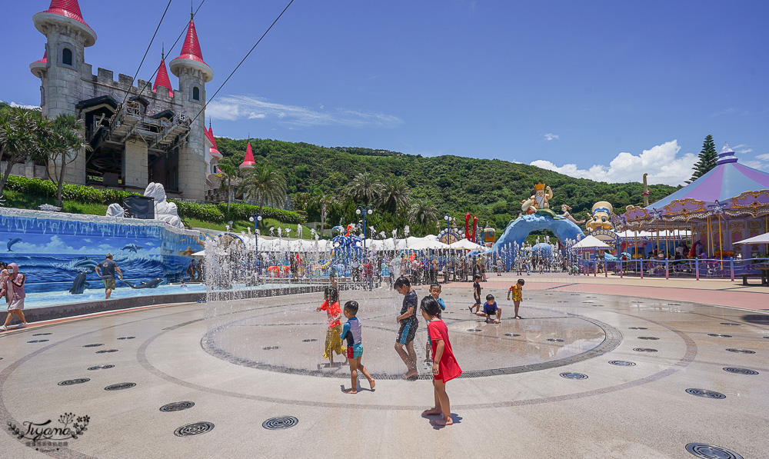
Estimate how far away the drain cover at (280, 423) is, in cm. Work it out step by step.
Endpoints: (262, 424), (298, 421)
True span ≈ 34.9 cm
Span in the image = √((298 - 262)² + (424 - 421)²) = 36 px
Focal length ≈ 410 px
Distance = focal length · true span / span in the image = 410 · 34.9 / 36 = 397.5 cm
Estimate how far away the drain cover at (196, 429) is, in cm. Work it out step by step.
Endpoints: (173, 432), (214, 425)
True span ≈ 39.2 cm
Span in the image = √((214 - 173)² + (432 - 425)²) = 42 px
Distance = focal length · true span / span in the image = 410 · 39.2 / 42 = 382.7 cm
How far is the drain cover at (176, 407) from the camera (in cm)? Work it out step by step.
Endpoints: (159, 408), (194, 403)
True span ≈ 38.5 cm
Span in the image = √((194 - 159)² + (408 - 403)²) = 35 px
Distance = focal length · true span / span in the image = 410 · 38.5 / 35 = 451.0 cm
